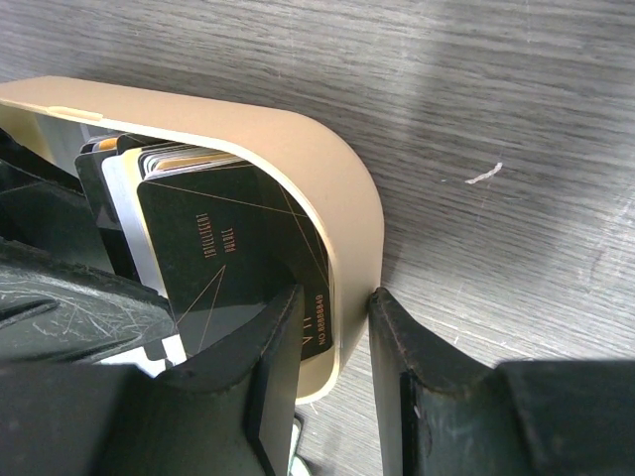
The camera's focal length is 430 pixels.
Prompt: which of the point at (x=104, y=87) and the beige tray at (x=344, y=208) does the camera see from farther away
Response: The point at (x=104, y=87).

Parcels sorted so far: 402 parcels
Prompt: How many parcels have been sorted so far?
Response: So far, 402 parcels have been sorted.

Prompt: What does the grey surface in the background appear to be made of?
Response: It appears to be made of wood, or something with a wood-grain finish.

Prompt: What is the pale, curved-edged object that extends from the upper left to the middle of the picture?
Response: It is a beige container with rounded corners.

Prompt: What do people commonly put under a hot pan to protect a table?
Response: A trivet

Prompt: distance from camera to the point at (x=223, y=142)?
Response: Around 11.4 cm.

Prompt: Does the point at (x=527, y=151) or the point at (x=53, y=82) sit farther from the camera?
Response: The point at (x=53, y=82).

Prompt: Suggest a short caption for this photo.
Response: Gripper reaching into a container of cards

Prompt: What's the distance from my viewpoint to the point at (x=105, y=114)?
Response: Around 13.4 cm.

